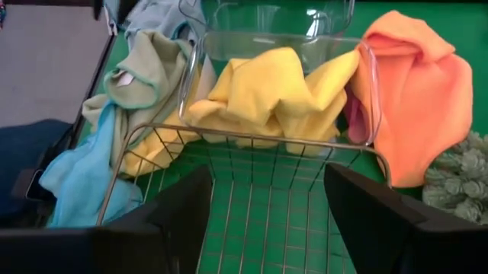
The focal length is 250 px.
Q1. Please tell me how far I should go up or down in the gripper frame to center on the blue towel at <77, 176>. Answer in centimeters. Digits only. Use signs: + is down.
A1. 9.7

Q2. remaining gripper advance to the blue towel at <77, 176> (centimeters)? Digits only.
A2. 17.2

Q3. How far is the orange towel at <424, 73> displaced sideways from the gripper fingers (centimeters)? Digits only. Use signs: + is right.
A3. 25.5

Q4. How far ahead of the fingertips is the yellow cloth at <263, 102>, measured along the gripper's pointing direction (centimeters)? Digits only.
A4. 18.8

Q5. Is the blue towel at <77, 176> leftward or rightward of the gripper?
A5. left

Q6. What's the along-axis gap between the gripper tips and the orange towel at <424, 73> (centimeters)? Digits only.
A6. 27.4

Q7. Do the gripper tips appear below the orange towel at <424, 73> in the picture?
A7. Yes

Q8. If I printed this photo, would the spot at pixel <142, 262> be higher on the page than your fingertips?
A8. No

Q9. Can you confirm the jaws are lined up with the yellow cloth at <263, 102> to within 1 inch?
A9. Yes

